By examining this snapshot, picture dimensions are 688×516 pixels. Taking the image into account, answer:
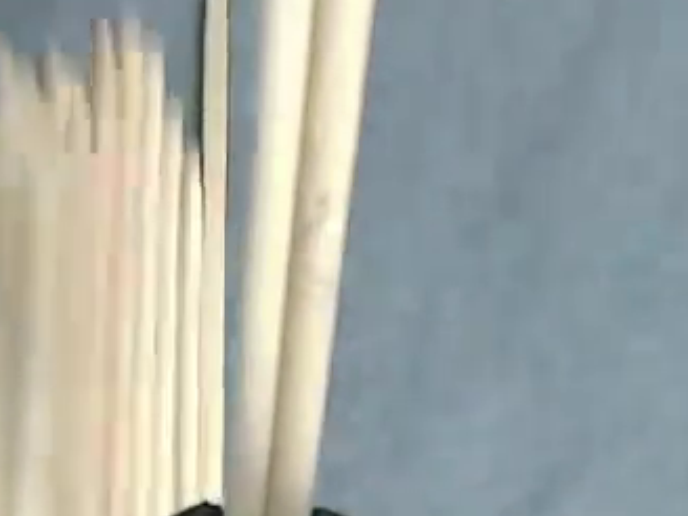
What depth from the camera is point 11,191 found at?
0.223 m

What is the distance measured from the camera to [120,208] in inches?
8.79

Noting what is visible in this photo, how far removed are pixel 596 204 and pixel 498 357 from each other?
4.4 centimetres

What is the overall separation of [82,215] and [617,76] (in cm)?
13.1

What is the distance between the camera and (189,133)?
22.6cm

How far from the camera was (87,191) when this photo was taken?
223 millimetres

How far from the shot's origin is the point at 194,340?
0.725ft

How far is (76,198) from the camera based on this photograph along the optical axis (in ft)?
0.731

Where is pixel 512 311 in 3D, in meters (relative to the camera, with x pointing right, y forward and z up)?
(0.041, 0.228, -0.013)

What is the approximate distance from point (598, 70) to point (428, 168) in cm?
4.7

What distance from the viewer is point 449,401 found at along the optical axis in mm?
225

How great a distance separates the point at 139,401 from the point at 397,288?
6.7 centimetres

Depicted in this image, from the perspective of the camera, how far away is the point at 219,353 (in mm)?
221

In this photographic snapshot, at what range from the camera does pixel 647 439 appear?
8.94 inches

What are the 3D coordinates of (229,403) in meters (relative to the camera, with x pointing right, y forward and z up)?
(-0.027, 0.219, -0.034)

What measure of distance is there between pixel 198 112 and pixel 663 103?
11.1cm

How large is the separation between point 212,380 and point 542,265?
8.3 cm

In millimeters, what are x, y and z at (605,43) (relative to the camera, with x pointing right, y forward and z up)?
(62, 235, 51)
